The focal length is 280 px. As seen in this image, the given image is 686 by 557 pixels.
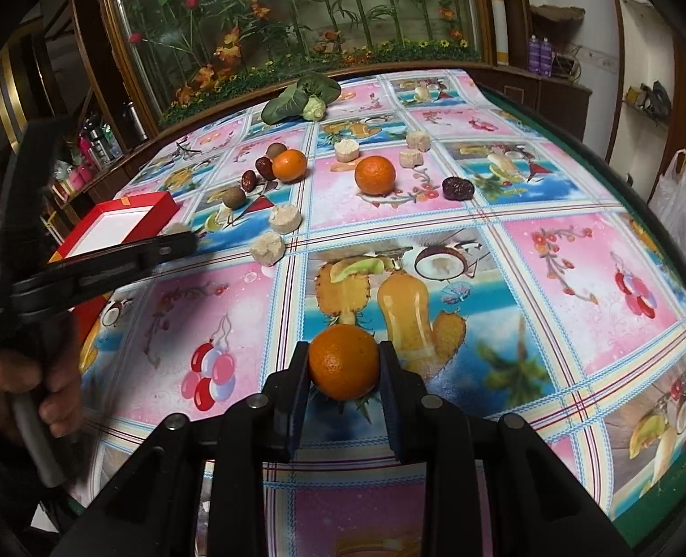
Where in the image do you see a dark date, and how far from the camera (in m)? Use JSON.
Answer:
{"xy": [458, 187], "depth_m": 0.186}

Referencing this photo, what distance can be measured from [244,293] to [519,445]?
16.7cm

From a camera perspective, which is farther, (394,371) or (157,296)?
(157,296)

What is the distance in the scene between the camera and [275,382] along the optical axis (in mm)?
87

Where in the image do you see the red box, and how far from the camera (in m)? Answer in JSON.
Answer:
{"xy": [159, 209], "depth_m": 0.255}

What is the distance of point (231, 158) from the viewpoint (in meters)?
0.353

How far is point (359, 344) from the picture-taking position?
10.0 centimetres

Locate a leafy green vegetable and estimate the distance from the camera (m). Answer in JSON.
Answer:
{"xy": [301, 98], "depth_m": 0.364}

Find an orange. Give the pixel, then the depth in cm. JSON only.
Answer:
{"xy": [344, 363], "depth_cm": 9.5}

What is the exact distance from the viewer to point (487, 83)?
912 mm

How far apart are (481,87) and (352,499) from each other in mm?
664

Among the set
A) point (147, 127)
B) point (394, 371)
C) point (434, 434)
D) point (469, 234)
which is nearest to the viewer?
point (434, 434)

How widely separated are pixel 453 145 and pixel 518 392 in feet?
0.837

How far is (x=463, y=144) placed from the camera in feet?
0.842

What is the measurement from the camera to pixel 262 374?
0.130m

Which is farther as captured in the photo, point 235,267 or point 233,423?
point 235,267

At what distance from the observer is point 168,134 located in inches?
41.36

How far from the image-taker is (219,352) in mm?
144

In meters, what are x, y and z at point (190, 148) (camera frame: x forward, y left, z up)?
(0.468, 0.319, 0.273)

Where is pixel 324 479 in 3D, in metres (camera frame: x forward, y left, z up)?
(0.089, 0.007, -0.081)

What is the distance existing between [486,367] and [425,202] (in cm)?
13.2
